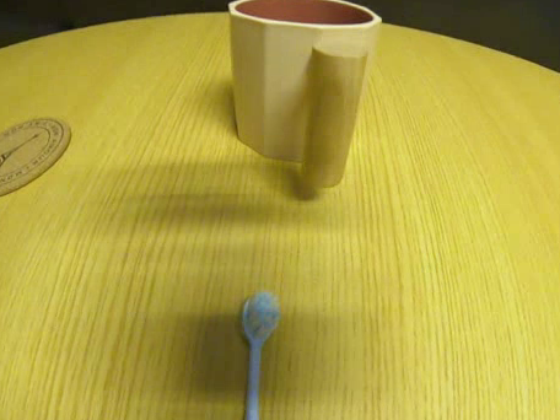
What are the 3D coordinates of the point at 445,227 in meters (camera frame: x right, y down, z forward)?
(0.093, 0.007, 0.211)

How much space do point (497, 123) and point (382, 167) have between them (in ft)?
0.496

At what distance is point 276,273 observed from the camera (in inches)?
7.25

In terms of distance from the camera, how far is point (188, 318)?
0.165 meters

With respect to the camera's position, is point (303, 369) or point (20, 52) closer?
point (303, 369)

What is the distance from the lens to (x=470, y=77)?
36.0cm

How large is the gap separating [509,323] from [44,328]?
0.233m

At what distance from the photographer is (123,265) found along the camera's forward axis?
0.183 m

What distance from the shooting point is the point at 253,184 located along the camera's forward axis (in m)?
0.225

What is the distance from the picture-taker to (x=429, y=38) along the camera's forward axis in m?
0.428

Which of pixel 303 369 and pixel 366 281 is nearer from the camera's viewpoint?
pixel 303 369

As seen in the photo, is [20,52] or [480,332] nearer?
[480,332]

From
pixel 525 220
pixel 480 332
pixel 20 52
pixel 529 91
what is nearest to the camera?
pixel 480 332

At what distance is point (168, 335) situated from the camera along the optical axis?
0.159m

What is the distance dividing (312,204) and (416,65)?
0.252 metres

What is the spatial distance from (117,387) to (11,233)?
130 mm

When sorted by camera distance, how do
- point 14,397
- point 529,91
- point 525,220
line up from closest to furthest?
point 14,397 < point 525,220 < point 529,91

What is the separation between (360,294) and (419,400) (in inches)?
2.45

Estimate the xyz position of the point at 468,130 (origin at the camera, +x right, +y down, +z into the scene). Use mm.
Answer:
(147, -80, 285)

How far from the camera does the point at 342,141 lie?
176 mm

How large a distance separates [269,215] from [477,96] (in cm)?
26.3

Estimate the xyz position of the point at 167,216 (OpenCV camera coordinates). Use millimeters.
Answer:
(-60, 3, 206)

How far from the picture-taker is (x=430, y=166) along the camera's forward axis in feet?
0.811
